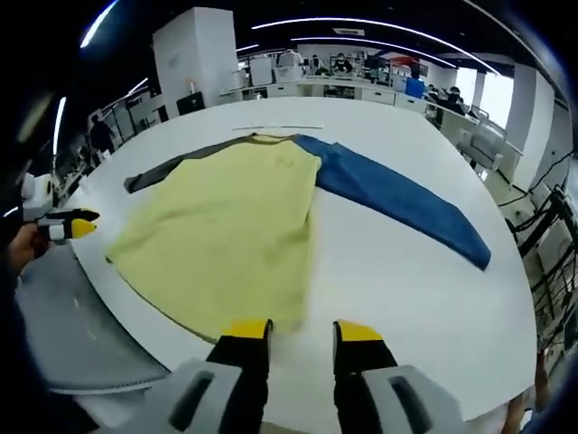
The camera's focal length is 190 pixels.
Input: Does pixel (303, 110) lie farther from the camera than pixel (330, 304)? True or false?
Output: True
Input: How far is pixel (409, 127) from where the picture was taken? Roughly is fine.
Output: 51 centimetres
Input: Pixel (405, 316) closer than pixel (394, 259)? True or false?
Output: True
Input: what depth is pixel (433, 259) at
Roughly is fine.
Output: 18 centimetres
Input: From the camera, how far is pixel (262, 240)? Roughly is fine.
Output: 21 centimetres
